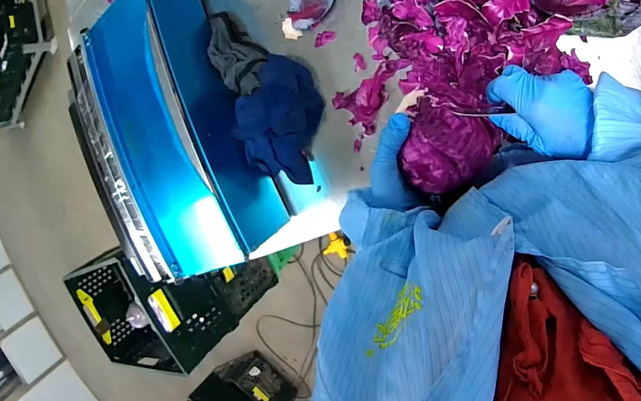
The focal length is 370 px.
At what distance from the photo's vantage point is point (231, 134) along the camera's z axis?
22.89 inches

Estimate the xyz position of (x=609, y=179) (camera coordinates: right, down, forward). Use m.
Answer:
(0.210, -0.012, 0.206)

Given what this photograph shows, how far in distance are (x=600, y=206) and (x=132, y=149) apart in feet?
2.074

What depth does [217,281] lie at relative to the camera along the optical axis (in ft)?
3.590

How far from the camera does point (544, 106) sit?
0.255 meters

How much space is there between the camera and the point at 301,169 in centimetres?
60.9

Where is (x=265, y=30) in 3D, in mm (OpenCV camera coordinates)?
(-102, -284, 569)

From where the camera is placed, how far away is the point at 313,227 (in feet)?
2.146

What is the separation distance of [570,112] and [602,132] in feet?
0.110

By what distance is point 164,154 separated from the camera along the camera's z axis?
1.777 feet

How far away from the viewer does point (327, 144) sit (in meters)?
0.616

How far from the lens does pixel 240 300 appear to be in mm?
1157

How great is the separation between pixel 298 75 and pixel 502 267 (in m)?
0.446

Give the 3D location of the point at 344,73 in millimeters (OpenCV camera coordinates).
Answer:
(34, -198, 547)

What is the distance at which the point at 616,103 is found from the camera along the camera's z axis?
23.3 centimetres

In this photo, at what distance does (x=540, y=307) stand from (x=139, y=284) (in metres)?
0.884
